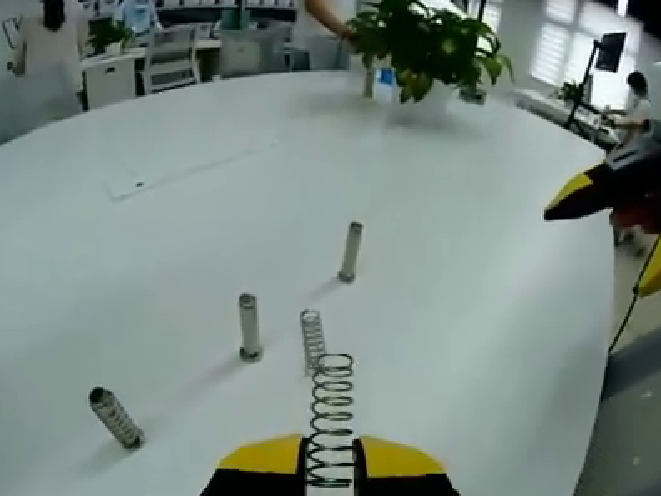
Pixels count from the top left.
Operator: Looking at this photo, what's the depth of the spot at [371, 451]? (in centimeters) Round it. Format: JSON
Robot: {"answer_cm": 9}
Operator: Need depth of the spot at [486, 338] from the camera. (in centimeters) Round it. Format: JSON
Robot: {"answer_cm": 28}
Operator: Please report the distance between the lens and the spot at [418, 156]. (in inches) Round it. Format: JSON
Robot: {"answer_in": 25}
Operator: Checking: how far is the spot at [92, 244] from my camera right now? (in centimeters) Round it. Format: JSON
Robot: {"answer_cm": 32}
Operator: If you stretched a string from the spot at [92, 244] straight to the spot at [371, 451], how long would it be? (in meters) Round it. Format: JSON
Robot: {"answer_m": 0.37}
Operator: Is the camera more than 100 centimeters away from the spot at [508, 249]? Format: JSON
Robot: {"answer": false}
